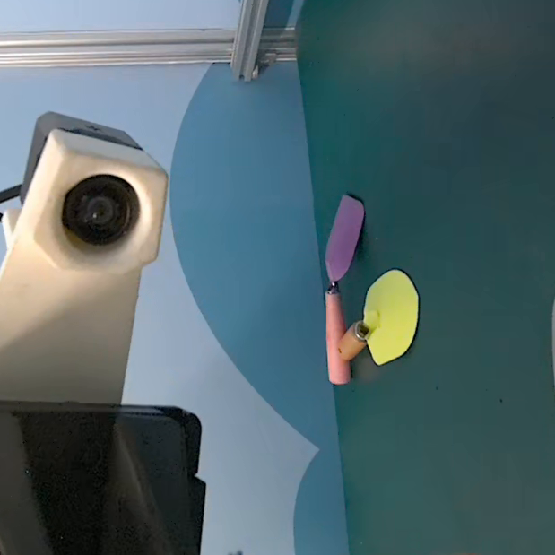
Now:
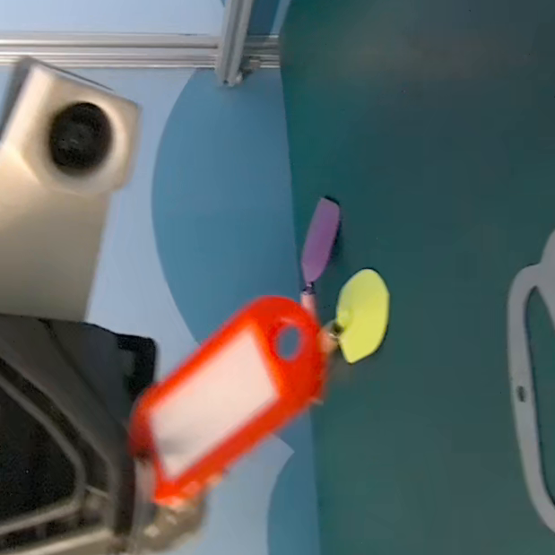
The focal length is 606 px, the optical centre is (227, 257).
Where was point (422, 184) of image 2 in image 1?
[454, 185]
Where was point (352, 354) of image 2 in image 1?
[381, 356]
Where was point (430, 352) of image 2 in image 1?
[465, 358]
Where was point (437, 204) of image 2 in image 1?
[471, 207]
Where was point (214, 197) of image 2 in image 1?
[233, 194]
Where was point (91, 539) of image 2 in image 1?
moved
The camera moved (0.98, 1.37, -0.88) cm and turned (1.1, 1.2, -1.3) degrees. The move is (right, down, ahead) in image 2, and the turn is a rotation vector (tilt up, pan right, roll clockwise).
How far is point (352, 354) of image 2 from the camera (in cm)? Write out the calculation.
Match in image 1: (381, 356)
Lens distortion: small, but non-square pixels can throw off triangulation
Depth by eye: about 57.1 cm
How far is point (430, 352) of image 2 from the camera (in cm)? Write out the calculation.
Match in image 1: (465, 358)
Lens distortion: small, but non-square pixels can throw off triangulation
Depth by eye: about 43.5 cm
